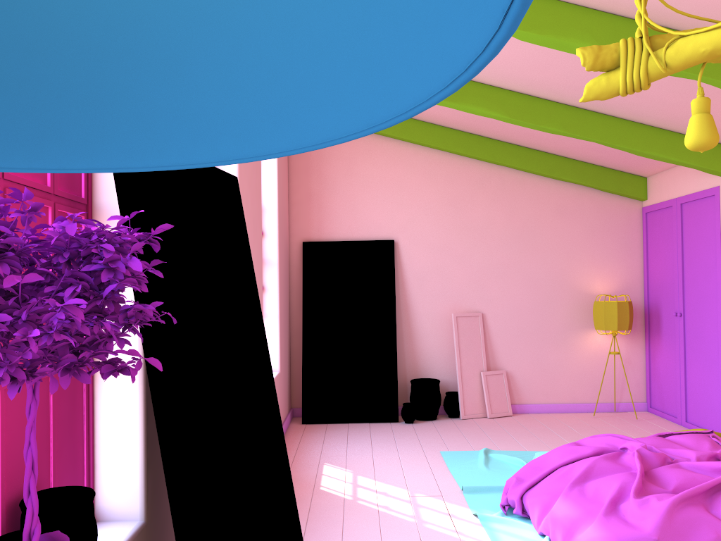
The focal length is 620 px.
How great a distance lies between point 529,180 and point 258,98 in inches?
310

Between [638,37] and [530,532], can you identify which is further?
[530,532]

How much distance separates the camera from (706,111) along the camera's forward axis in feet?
6.67

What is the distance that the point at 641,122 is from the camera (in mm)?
6044

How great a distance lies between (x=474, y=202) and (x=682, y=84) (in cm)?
315

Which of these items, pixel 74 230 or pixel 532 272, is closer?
pixel 74 230

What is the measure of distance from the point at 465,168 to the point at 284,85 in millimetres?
7711

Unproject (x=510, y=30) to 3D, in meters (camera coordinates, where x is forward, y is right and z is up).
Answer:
(0.23, 0.05, 0.09)

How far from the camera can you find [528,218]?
790cm

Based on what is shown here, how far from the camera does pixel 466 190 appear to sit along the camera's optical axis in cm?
791

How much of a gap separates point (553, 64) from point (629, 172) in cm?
311

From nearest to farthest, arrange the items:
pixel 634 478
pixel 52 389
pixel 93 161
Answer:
pixel 93 161 < pixel 52 389 < pixel 634 478

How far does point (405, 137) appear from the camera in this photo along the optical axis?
778cm

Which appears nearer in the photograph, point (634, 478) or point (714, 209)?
point (634, 478)

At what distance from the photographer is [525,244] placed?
7.90m

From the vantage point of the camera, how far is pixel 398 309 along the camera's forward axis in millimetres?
7870

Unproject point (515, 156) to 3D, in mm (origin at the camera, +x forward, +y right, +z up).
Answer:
(7779, 1925, 1515)

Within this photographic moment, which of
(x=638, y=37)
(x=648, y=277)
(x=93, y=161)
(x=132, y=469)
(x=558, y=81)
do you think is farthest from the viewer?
(x=648, y=277)

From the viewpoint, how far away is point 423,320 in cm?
787

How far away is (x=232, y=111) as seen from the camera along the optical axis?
17.7 inches

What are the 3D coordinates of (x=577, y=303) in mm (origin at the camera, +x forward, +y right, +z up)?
(7891, 2736, -332)

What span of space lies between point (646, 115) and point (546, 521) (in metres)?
3.91

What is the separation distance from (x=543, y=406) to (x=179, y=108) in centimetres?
796
